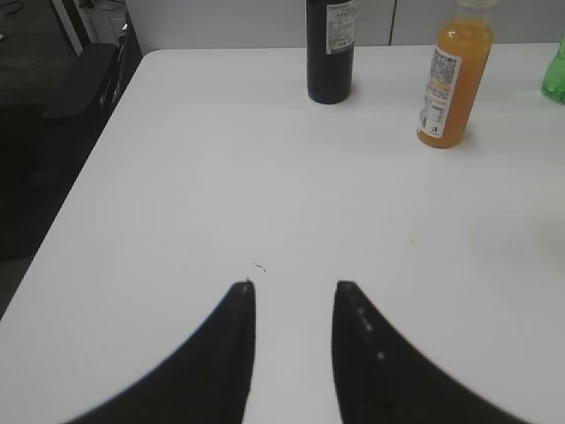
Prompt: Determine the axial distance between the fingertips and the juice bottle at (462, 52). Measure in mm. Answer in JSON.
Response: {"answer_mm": 337}

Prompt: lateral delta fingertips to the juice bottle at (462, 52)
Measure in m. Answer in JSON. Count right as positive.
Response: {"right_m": 0.164}

